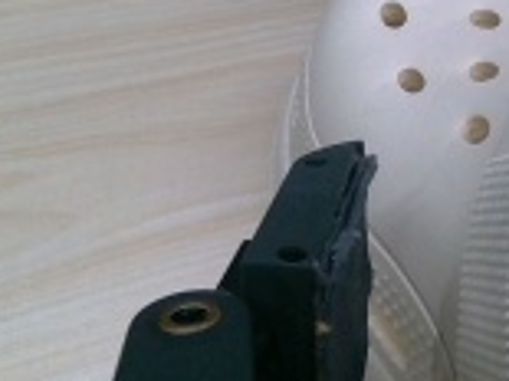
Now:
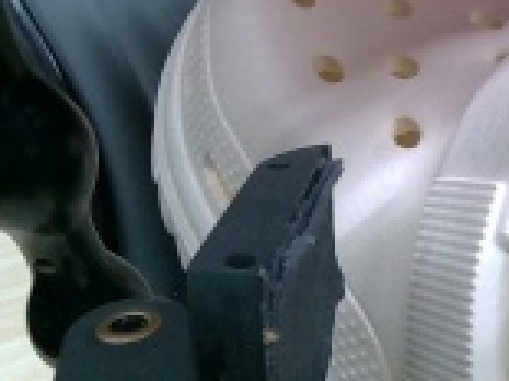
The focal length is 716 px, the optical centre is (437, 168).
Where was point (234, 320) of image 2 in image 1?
on the gripper
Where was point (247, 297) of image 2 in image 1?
on the gripper
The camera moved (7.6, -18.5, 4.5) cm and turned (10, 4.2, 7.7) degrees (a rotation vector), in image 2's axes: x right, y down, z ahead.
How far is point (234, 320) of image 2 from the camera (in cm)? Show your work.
In image 1: it moves with the camera, so can't triangulate
Estimated depth ≈ 7.2 cm
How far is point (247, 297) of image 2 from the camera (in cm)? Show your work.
In image 1: it moves with the camera, so can't triangulate
Estimated depth ≈ 7.1 cm
